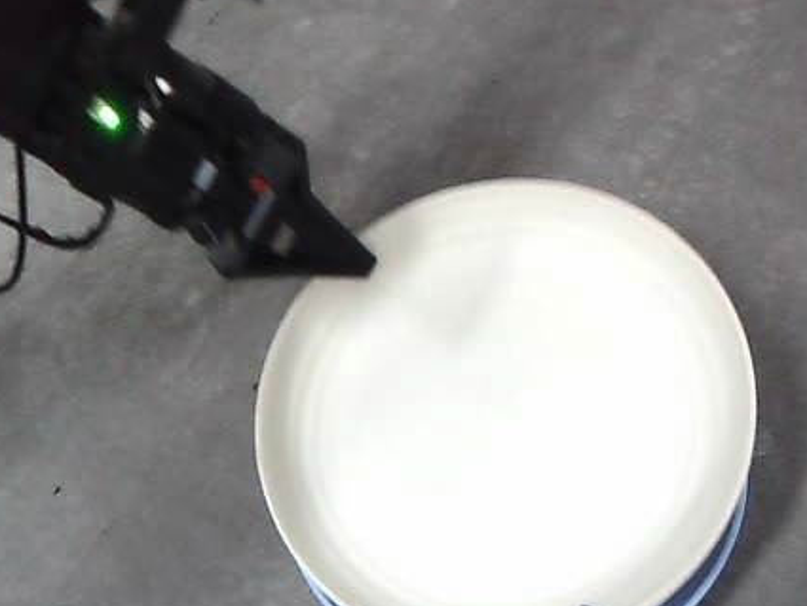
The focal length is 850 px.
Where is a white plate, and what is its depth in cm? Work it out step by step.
Position in the image: (506, 424)
Endpoints: (257, 419), (754, 419)
Apparent size = 754 - 257 = 497 px
Real size ≈ 20.3 cm
Depth = focal length · real size / apparent size = 850 · 20.3 / 497 = 34.7 cm
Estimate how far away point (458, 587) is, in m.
0.358
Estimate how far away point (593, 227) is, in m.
0.381
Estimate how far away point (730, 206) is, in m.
0.431
